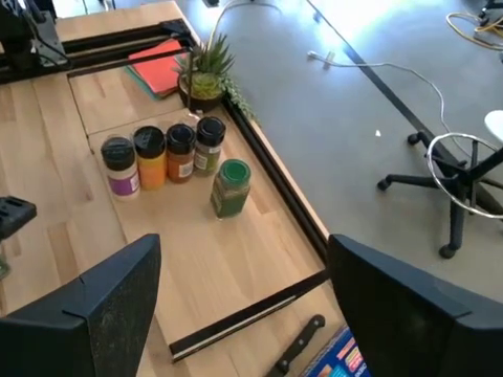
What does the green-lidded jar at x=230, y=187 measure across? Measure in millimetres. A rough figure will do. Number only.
52

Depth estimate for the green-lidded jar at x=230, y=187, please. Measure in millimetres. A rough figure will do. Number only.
474

